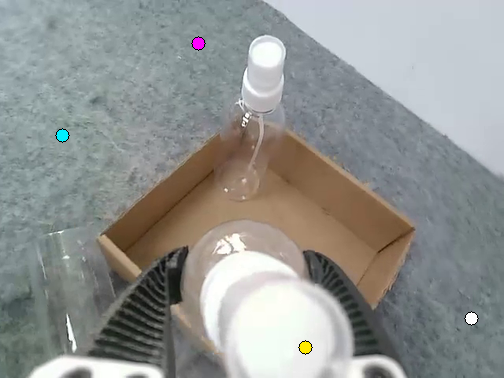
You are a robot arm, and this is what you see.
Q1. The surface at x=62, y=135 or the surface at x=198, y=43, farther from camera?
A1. The surface at x=198, y=43

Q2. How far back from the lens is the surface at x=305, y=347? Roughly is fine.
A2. Approximately 68 mm

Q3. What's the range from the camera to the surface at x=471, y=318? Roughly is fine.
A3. Approximately 292 mm

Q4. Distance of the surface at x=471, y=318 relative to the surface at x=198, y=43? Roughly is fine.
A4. Approximately 371 mm

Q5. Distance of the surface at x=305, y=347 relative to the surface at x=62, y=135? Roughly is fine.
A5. Approximately 301 mm

